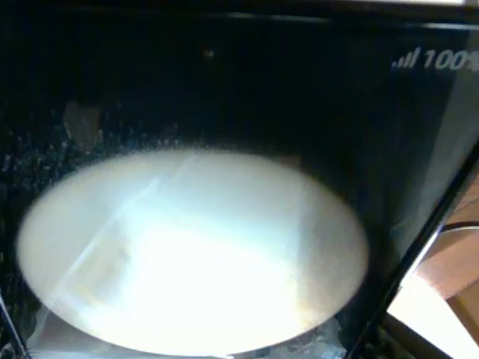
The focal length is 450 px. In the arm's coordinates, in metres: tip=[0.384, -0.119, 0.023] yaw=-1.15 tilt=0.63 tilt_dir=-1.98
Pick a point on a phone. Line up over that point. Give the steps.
Phone: pixel (319, 89)
Going straight down, the gripper lands at: (189, 327)
Error right in the picture ≈ 0.020 m
Error up in the picture ≈ 0.057 m
Picture right, in the arm's axes = (cos(yaw), sin(yaw)) = (cos(-1.15), sin(-1.15)) = (0.408, -0.913)
Picture up, in the arm's axes = (-sin(yaw), cos(yaw)) = (0.913, 0.408)
Move = error right × picture right + error up × picture up = 0.020 × (0.408, -0.913) + 0.057 × (0.913, 0.408) = (0.060, 0.005) m
Target = tip + move = (0.384, -0.119) + (0.060, 0.005) = (0.444, -0.114) m
Length of the move = √(0.060² + 0.005²) = 0.060 m
Lined up already (within 0.02 m)? 0.060 ≥ 0.02, so no
